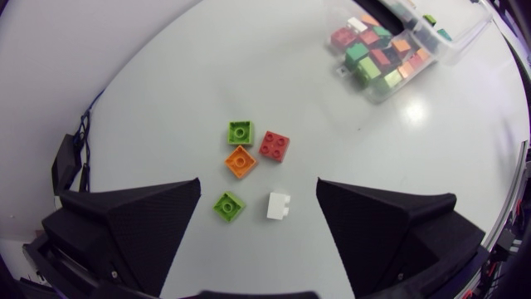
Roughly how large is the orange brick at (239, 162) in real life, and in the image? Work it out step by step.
Actual span ≈ 3.3 cm
Edge pixels: (231, 171), (249, 153)
Apparent span = √((249 − 231)² + (171 − 153)²) = 25 px
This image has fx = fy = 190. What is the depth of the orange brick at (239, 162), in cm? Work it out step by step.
Depth = focal length × actual span / apparent span = 190 × 3.3 / 25 = 25.1 cm
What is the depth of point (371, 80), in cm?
22.1
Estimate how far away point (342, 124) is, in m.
0.245
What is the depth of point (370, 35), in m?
0.222
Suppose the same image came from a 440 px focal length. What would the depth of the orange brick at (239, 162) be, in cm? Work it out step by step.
Depth = focal length × actual span / apparent span = 440 × 3.3 / 25 = 58.1 cm
